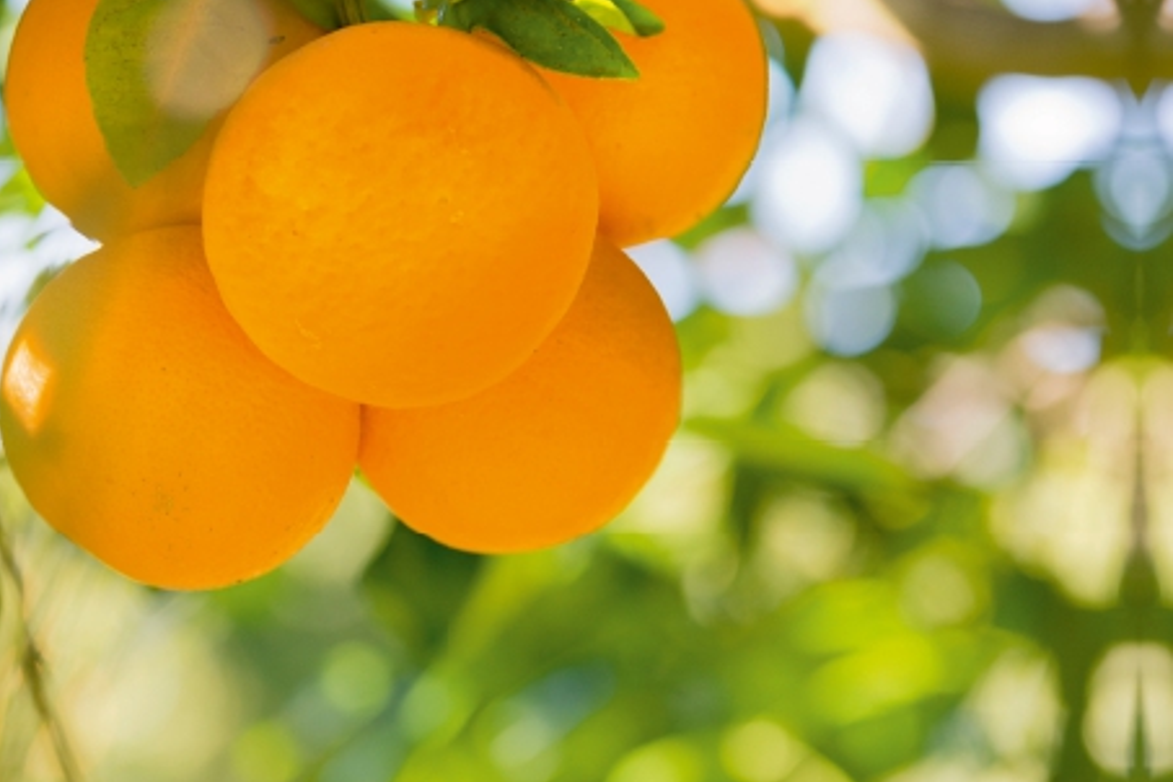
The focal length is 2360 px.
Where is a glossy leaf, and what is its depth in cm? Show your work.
Position in the image: (545, 32)
Edge pixels: (459, 1), (635, 68)
Apparent size = sqrt((635 - 459)^2 + (68 - 1)^2) = 188 px
True size: about 3.3 cm
Depth = focal length * true size / apparent size = 2360 * 3.3 / 188 = 41.4 cm
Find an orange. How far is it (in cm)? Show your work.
Position in the image: (397, 213)
Edge pixels: (205, 244), (594, 187)
Apparent size = sqrt((594 - 205)^2 + (244 - 187)^2) = 393 px
True size: about 6.9 cm
Depth = focal length * true size / apparent size = 2360 * 6.9 / 393 = 41.4 cm
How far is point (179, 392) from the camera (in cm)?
45.1
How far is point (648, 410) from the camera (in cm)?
47.3
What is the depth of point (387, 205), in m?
0.412
